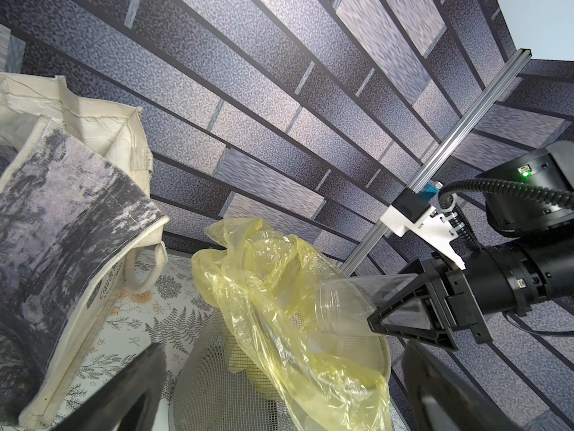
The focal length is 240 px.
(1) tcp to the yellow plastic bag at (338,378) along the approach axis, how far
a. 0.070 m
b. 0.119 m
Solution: a.
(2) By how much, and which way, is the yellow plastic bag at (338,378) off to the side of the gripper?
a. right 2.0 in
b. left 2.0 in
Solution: a.
